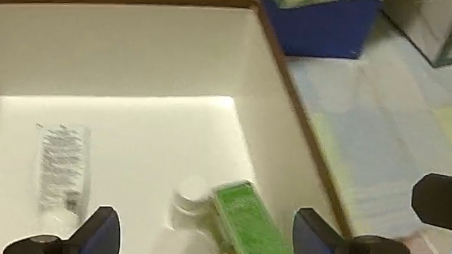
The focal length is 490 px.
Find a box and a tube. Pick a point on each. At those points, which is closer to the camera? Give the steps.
Box: pixel (116, 51), depth ≈ 42.0 cm
Tube: pixel (60, 169), depth ≈ 37.9 cm
Depths: 37.9 < 42.0
Answer: tube
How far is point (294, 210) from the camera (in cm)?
32.7
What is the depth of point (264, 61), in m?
0.39
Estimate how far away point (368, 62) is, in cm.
56.5
